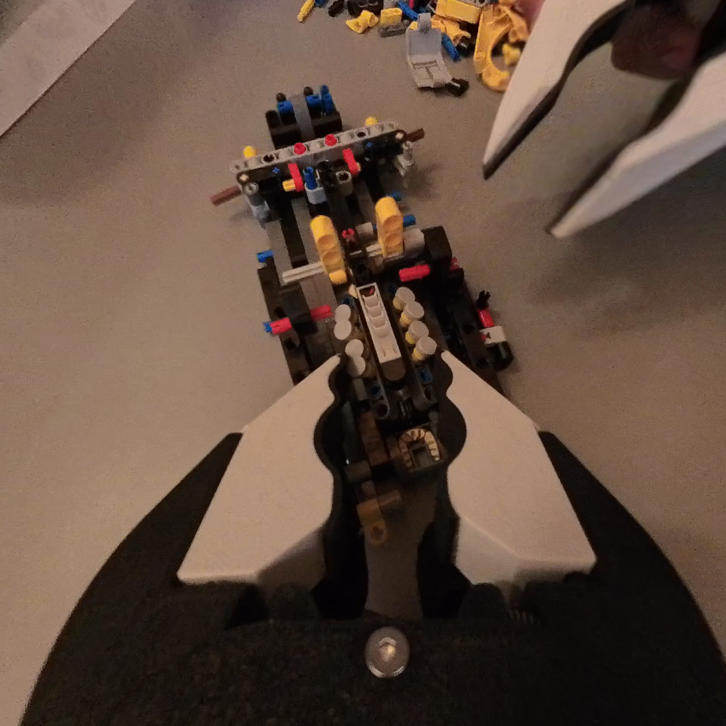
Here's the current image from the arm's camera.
between the surface at (318, 365) and the surface at (338, 356) which is further from camera

surface at (318, 365)

Which is the far one, the grey table at (94, 331) or the surface at (636, 545)?

grey table at (94, 331)

How far back from the surface at (392, 482) is the surface at (721, 320) along the optical axis? In millimetres, please. Roughly is fine.

38

Is the surface at (290, 93) nearer than 200 mm to the camera or not?

No.

